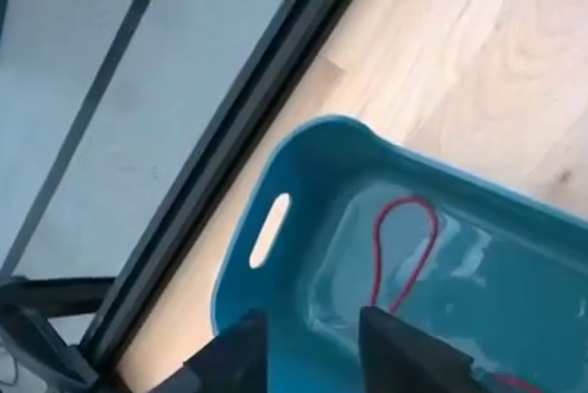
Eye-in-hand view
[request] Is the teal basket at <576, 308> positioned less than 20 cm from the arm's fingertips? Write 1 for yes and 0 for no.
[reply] 1
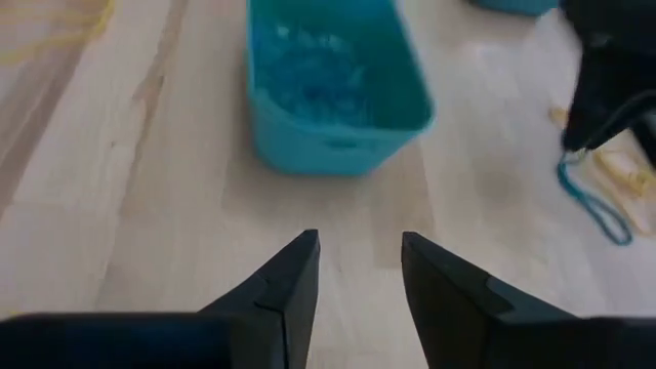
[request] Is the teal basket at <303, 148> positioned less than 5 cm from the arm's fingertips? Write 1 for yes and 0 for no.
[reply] 0
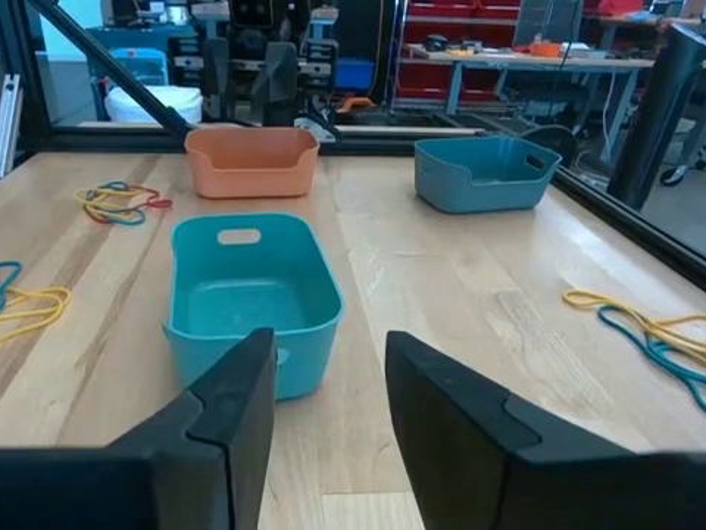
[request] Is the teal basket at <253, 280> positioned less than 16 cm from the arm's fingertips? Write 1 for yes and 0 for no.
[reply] 0
